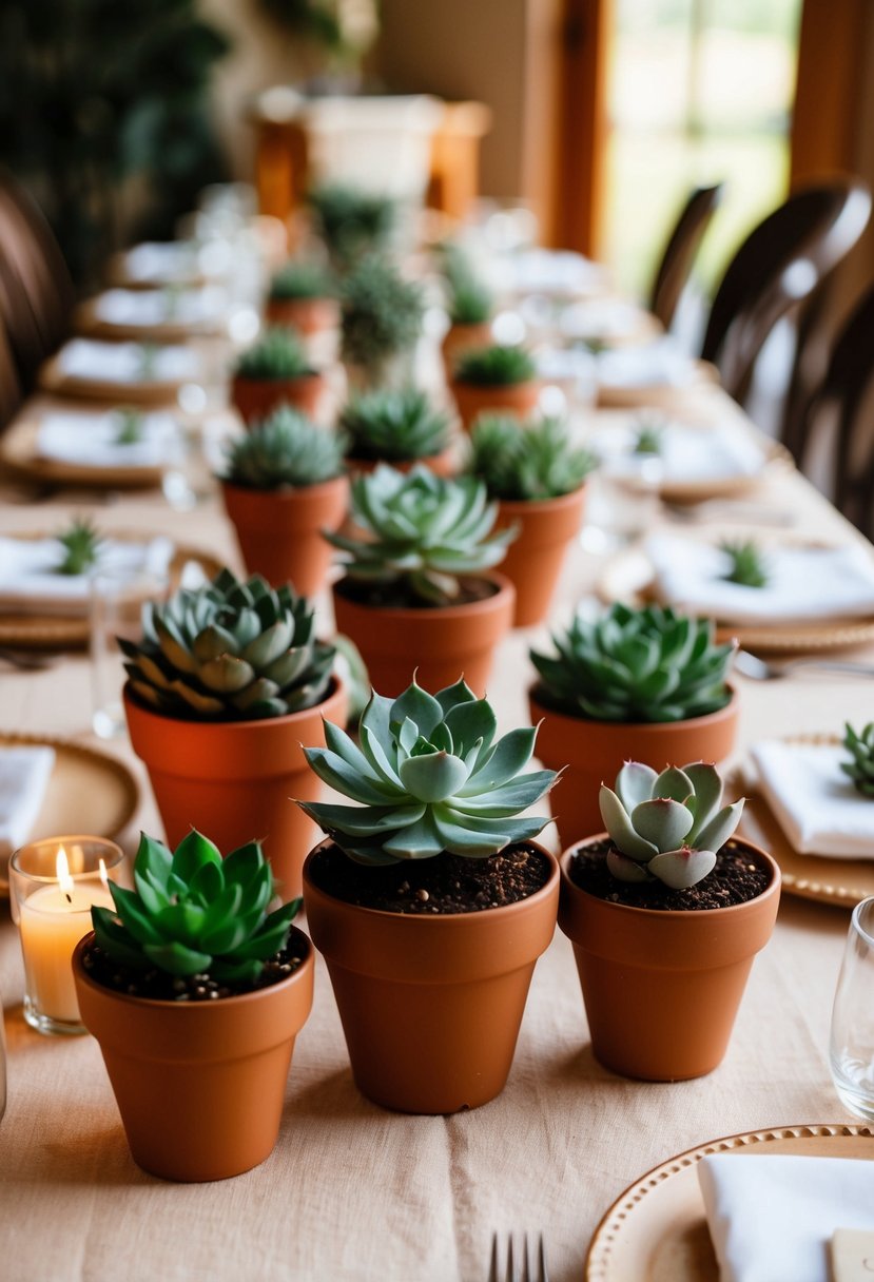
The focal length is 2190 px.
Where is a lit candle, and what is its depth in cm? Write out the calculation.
Pixel: (58, 937)
Edges: (43, 1014), (63, 848)
Size in the image = √((63 - 43)² + (1014 - 848)²) = 167 px
Physical size ≈ 7.2 cm
Depth = focal length · physical size / size in the image = 2190 · 7.2 / 167 = 94.4 cm
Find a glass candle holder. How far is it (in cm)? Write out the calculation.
Pixel: (58, 918)
Edges: (42, 1031), (71, 836)
Size in the image = √((71 - 42)² + (1031 - 836)²) = 197 px
Physical size ≈ 8.5 cm
Depth = focal length · physical size / size in the image = 2190 · 8.5 / 197 = 94.5 cm
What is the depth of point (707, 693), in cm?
107.9
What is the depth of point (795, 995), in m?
0.982
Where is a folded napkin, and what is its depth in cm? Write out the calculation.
Pixel: (125, 362)
Edges: (58, 357), (196, 366)
Size in the image = √((196 - 58)² + (366 - 357)²) = 138 px
Physical size ≈ 14.4 cm
Depth = focal length · physical size / size in the image = 2190 · 14.4 / 138 = 228.5 cm
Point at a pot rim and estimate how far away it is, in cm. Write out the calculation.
Pixel: (439, 917)
Edges: (305, 889), (554, 889)
Size in the image = 554 - 305 = 249 px
Physical size ≈ 9.8 cm
Depth = focal length · physical size / size in the image = 2190 · 9.8 / 249 = 86.2 cm
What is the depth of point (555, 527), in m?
1.433
